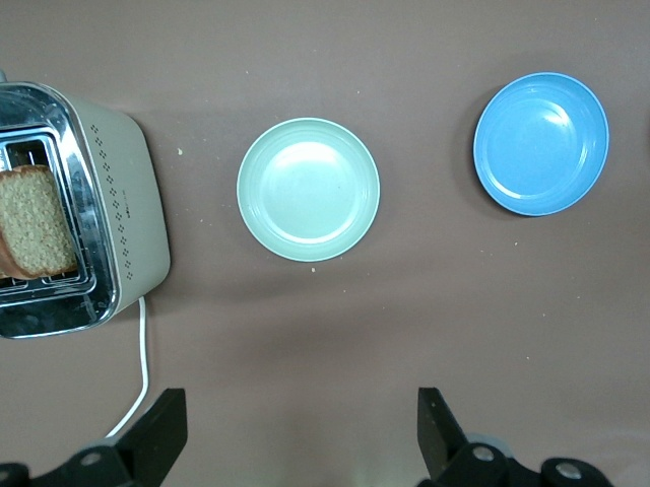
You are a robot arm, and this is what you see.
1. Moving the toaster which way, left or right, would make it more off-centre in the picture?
left
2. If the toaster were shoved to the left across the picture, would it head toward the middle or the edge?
the edge
